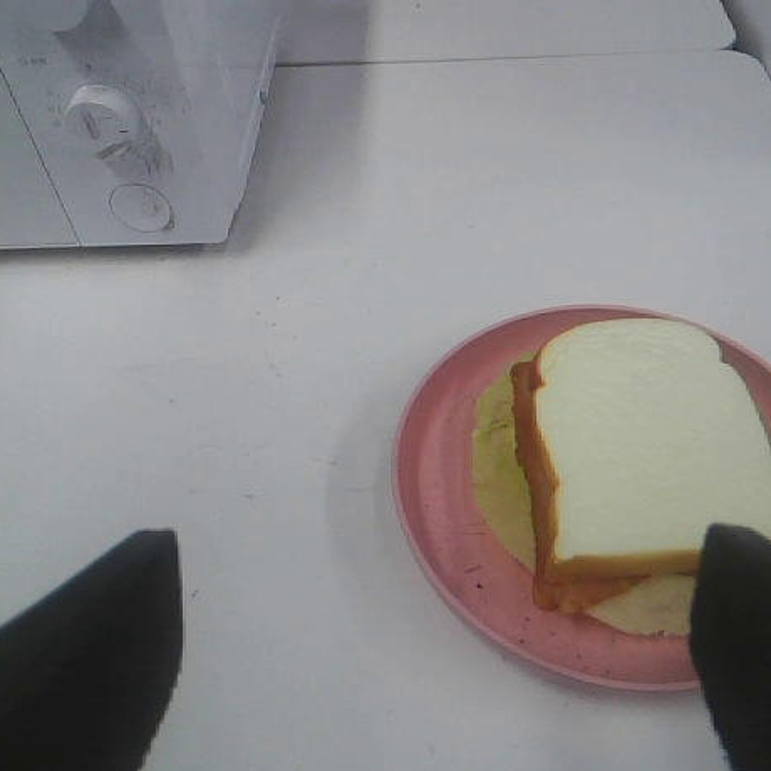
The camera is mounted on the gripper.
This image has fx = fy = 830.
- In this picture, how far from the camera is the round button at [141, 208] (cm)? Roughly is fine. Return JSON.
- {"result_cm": 51}
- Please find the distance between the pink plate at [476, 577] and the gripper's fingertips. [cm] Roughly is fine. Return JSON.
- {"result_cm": 27}
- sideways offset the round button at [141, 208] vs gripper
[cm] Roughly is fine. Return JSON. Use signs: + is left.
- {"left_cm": 17}
